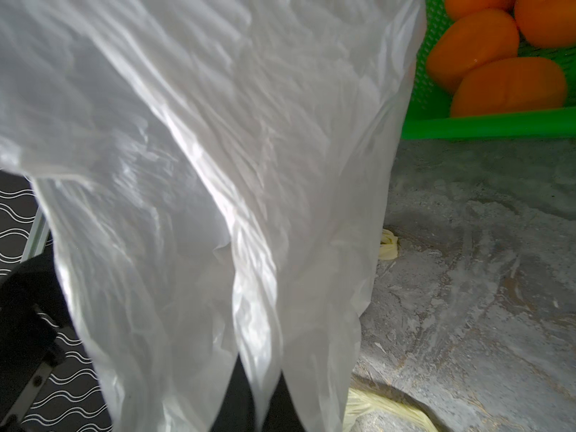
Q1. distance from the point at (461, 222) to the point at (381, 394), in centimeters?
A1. 21 cm.

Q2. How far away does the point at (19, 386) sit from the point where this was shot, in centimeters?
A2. 11 cm.

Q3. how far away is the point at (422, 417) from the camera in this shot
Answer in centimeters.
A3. 27 cm.

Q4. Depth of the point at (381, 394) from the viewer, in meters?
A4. 0.30 m.

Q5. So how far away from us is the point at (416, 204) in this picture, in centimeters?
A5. 33 cm.

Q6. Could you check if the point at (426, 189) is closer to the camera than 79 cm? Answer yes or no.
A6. Yes.

